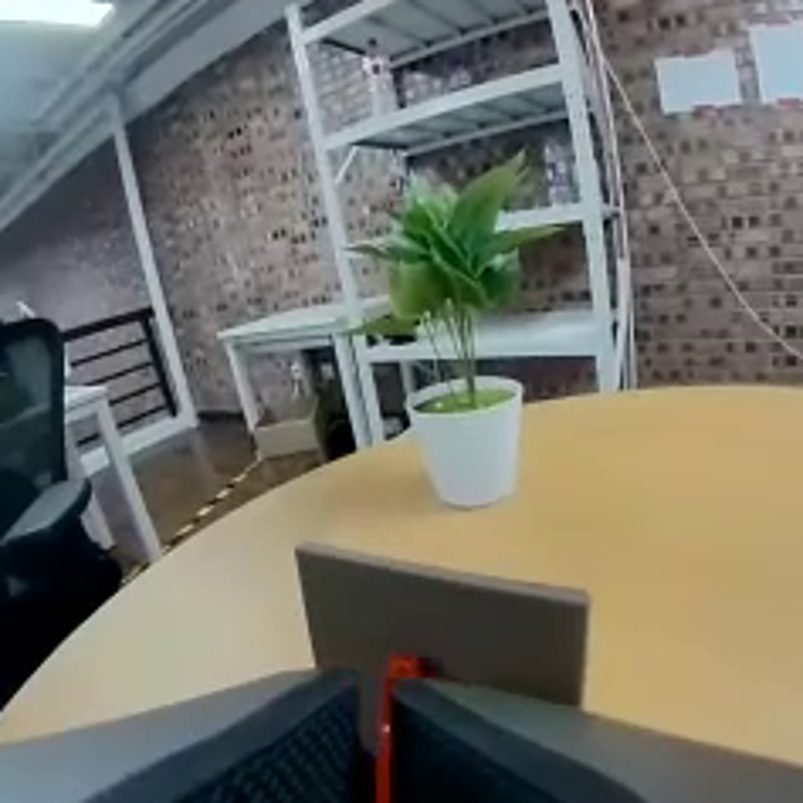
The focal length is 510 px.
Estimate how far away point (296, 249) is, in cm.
273.2
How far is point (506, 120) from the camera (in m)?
1.718
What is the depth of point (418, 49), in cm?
183.4
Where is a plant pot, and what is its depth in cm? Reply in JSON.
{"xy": [465, 438], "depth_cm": 43.1}
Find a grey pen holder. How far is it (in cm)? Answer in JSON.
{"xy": [445, 621], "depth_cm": 11.4}
